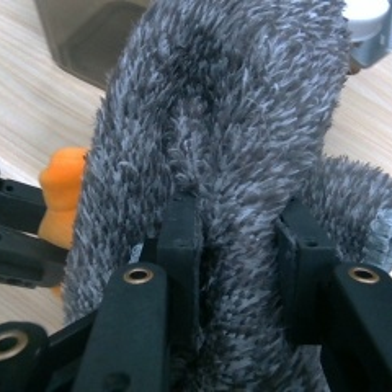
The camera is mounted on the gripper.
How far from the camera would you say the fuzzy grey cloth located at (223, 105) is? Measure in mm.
89
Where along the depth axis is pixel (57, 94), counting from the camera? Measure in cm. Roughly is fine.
28
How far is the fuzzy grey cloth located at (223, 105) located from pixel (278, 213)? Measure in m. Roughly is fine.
0.03
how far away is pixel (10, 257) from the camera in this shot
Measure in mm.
124
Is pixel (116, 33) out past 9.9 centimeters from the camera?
yes
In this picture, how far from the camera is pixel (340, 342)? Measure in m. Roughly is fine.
0.07
